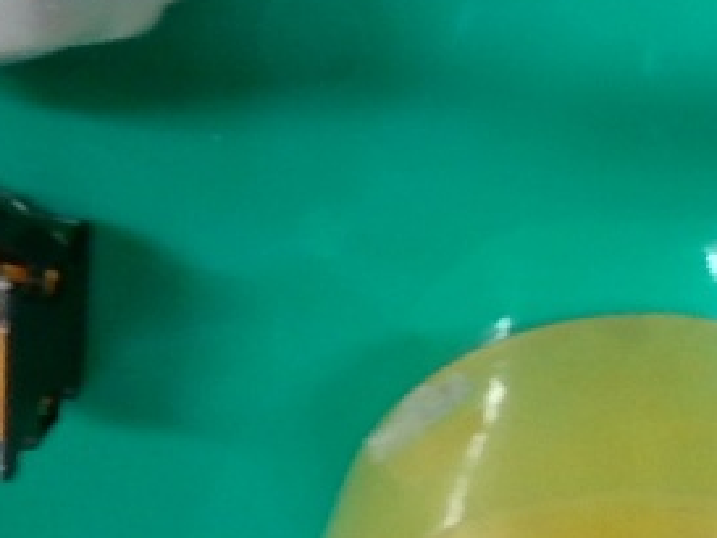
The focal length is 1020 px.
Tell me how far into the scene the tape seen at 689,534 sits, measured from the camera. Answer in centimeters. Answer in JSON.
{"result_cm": 10.9}
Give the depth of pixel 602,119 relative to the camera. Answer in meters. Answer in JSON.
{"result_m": 0.143}
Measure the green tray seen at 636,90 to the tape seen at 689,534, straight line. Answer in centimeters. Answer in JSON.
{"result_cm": 6.3}
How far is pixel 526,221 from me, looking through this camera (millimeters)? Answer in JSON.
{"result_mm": 151}
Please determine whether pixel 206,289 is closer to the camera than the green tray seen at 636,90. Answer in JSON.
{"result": false}
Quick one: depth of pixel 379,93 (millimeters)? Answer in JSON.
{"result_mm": 148}
